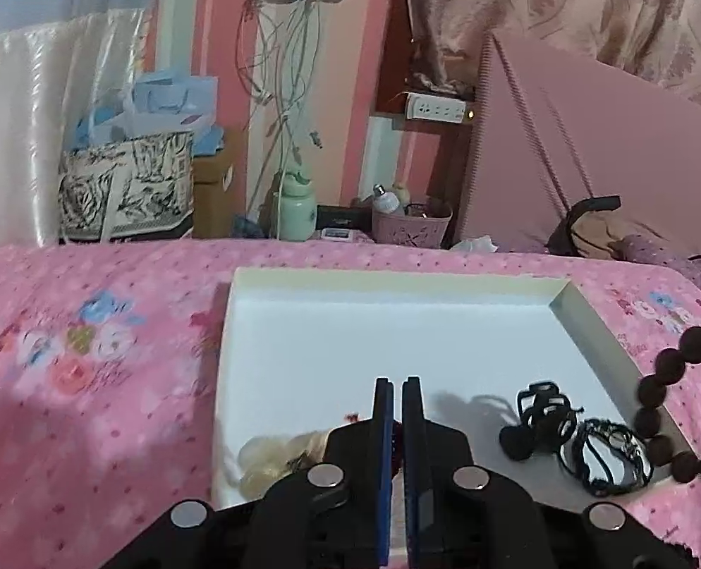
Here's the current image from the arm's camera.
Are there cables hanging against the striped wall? Yes, several thin cables hang against the striped wall.
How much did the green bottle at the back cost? The photo can't tell us.
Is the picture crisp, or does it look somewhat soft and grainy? It looks somewhat soft and grainy, with fine details smeared.
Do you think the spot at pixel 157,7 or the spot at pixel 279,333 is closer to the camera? spot at pixel 279,333
